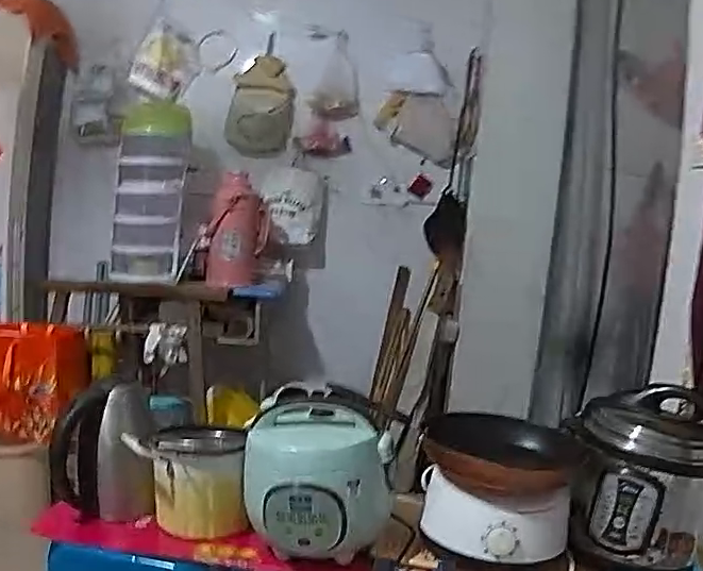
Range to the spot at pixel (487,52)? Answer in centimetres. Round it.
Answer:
222 cm
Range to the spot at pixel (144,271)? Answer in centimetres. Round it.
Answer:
211 cm
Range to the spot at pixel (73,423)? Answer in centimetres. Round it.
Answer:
94 cm
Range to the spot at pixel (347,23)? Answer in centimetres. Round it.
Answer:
239 cm
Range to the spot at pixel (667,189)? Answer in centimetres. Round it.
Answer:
220 cm
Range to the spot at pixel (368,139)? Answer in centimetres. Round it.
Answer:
243 cm
